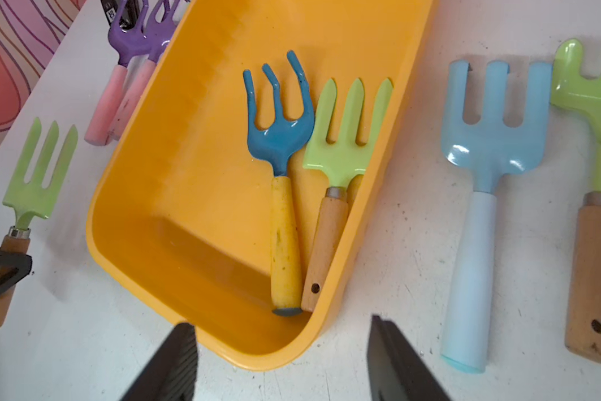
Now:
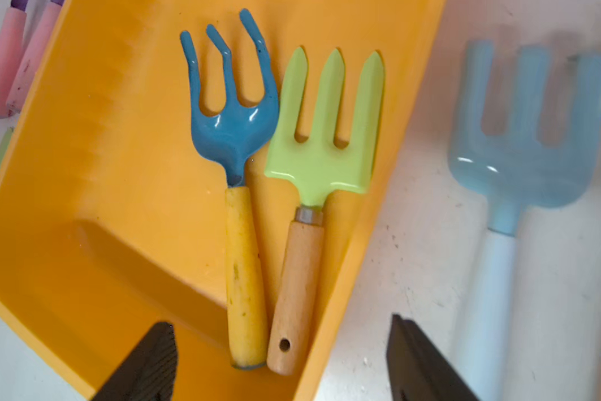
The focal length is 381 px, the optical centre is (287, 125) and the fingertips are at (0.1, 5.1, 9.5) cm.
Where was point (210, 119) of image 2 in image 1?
[261, 132]
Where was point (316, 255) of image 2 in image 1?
[341, 220]
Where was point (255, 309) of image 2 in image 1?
[292, 265]
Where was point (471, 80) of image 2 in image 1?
[452, 88]
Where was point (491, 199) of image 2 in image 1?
[474, 172]
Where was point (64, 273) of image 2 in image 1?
[143, 250]
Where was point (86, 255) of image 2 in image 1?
[159, 243]
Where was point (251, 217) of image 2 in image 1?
[291, 199]
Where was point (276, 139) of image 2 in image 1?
[311, 142]
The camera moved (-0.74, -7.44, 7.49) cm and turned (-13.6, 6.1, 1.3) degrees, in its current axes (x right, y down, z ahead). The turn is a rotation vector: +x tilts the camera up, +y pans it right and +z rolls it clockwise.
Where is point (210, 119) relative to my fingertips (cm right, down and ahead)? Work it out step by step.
Same point in image 1: (261, 132)
Lens distortion: small
Without the rotation = (261, 132) rotated by (13.6, -6.1, -1.3) degrees = (218, 41)
Shift in y = 41 - 119 = -78 px
Pixels from centre = 41 - 125 = -84 px
Depth = (focal length * move down - pixels from centre * move ahead) / shift = (381 * (-7.44) - (-84) * 7.49) / (-78) = (-2834.64 - (-629.16)) / (-78) = -2205.48 / (-78) = 28.3 cm
Right of the camera = (x - centre x) * depth / focal length = (210 - 287) * 28.3 / 381 = -5.7 cm
Down from the camera = (y - centre y) * depth / focal length = (119 - 125) * 28.3 / 381 = -0.4 cm
From the fingertips = (right, down, depth) - fingertips = (-5.7, -0.4, 28.3) - (0.1, 5.1, 9.5) = (-5.8, -5.5, 18.8) cm
Would the fingertips close on that exact spot? no
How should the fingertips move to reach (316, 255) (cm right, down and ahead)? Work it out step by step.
Same point in image 1: (341, 220)
Lens distortion: small
Without the rotation = (341, 220) rotated by (13.6, -6.1, -1.3) degrees = (300, 126)
Shift in y = 126 - 255 = -129 px
Pixels from centre = 126 - 125 = 1 px
Depth = (focal length * move down - pixels from centre * move ahead) / shift = (381 * (-7.44) - 1 * 7.49) / (-129) = (-2834.64 - 7.49) / (-129) = -2842.13 / (-129) = 22.0 cm
Right of the camera ≈ 1.7 cm
Down from the camera ≈ 7.0 cm
From the fingertips = (right, down, depth) - fingertips = (1.7, 7.0, 22.0) - (0.1, 5.1, 9.5) = (1.6, 1.9, 12.5) cm
Would the fingertips close on that exact spot? no
